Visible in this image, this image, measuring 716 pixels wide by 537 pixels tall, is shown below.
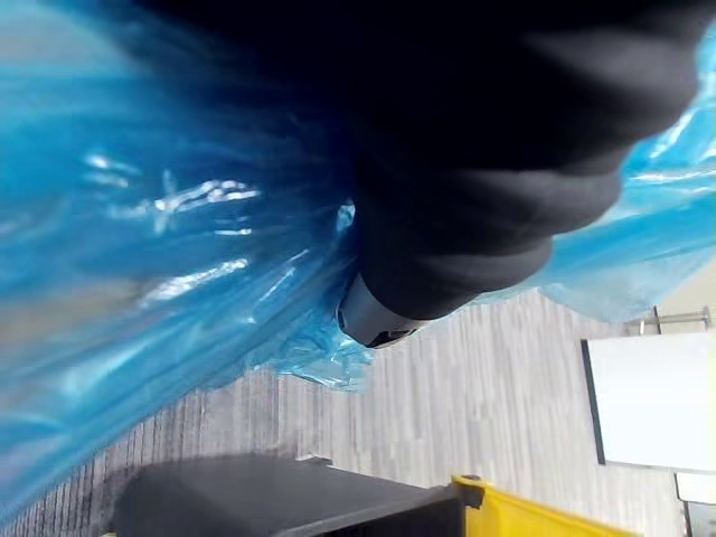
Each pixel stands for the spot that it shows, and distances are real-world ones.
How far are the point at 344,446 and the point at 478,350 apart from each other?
2.280ft

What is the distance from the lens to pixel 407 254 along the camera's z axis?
79 millimetres

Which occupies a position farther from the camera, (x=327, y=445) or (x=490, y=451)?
(x=490, y=451)

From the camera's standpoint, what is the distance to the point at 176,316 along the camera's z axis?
86 mm

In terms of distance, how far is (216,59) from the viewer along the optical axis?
74 mm

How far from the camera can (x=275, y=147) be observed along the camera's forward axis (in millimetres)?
87

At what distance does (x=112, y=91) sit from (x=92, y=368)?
62 millimetres

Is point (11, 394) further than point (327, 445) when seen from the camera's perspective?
No

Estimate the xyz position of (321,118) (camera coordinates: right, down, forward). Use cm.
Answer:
(-1.1, -4.0, 8.5)

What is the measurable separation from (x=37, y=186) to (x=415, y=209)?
0.255 feet

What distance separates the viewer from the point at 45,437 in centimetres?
7.8

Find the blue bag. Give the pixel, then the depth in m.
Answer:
[168, 224], 0.082 m

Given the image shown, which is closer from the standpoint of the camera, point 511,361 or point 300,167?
point 300,167

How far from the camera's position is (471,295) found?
0.084 meters

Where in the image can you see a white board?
(649,403)

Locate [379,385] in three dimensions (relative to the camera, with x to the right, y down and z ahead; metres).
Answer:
(0.036, 0.301, 0.951)

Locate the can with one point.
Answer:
(281, 497)

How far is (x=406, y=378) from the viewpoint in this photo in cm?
102.6

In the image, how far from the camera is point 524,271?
78 millimetres
